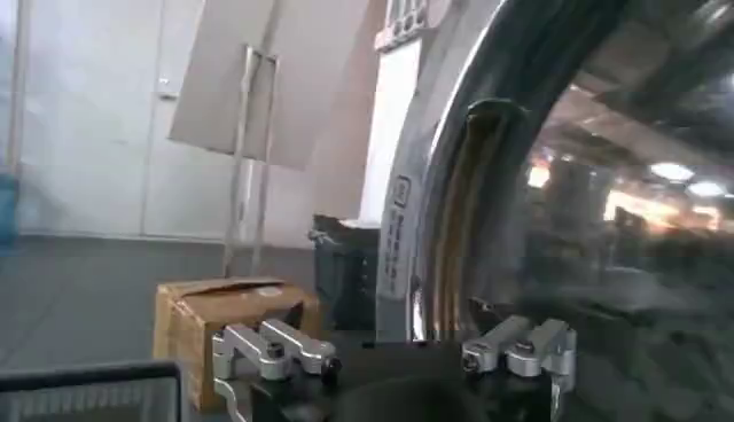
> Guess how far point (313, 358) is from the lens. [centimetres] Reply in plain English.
12.9 centimeters from the camera.
